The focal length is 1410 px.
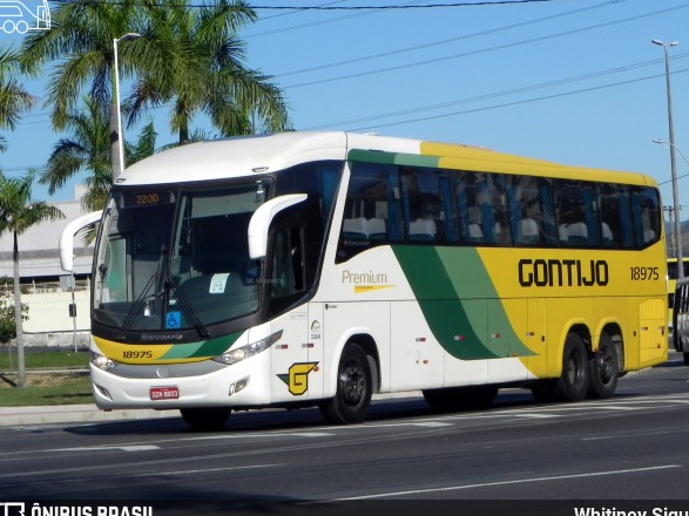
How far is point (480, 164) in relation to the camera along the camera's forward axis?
73.6ft

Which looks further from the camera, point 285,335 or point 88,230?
point 88,230

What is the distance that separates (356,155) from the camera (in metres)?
20.0

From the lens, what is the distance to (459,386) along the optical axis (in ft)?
70.9

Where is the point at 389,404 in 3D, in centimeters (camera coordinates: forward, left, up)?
(2748, -87, -284)

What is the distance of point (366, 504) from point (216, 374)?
24.0 ft

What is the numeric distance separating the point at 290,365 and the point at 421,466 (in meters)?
5.11

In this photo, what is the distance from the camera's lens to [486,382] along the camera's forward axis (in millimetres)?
22207

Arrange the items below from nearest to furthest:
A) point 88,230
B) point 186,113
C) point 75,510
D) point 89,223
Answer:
point 75,510 → point 89,223 → point 186,113 → point 88,230

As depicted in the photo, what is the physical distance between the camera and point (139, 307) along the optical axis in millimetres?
18442

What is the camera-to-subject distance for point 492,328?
73.5 ft

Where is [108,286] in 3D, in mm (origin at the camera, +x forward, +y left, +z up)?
(18820, 3139, -383)

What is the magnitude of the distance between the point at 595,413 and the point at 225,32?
20.3 metres

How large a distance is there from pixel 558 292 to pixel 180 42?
1573 cm

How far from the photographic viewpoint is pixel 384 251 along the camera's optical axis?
2020cm

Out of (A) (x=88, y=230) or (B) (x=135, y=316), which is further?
(A) (x=88, y=230)

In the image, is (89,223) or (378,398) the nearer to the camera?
(89,223)

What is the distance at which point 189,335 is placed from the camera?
1811 cm

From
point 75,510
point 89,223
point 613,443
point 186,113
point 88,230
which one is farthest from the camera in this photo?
point 88,230

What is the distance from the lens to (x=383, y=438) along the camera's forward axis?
1719 centimetres

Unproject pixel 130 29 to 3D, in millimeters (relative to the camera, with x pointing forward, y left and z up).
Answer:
(35217, 5320, 5686)

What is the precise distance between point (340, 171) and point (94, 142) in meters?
28.3

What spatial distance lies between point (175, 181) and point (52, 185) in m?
28.2
